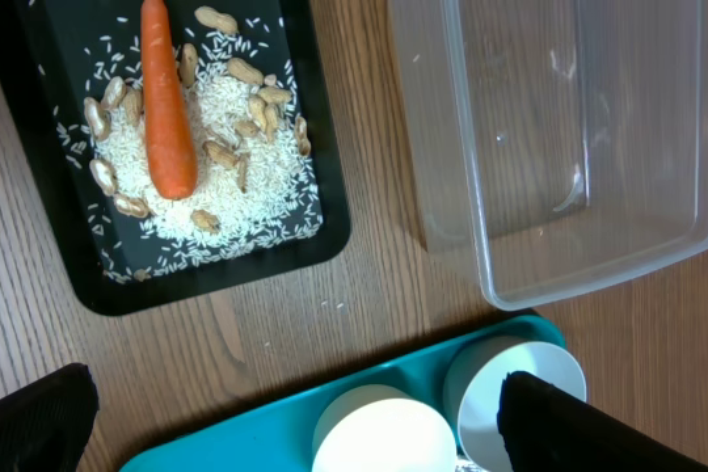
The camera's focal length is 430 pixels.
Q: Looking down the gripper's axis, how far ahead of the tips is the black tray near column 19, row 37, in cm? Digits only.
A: 21.9
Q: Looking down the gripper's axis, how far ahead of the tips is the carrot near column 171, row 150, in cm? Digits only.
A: 19.4
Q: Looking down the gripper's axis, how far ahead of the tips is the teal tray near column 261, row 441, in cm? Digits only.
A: 17.2
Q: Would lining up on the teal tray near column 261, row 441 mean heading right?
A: No.
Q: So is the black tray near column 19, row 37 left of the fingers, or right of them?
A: left
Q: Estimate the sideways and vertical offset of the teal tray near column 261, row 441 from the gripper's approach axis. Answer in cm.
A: 3.1 to the left, then 23.6 down
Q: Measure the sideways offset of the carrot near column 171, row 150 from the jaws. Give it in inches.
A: 3.2 to the left
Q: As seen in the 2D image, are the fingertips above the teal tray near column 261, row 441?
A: Yes.
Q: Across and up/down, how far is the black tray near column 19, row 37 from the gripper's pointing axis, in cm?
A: 17.4 to the left, then 6.8 up
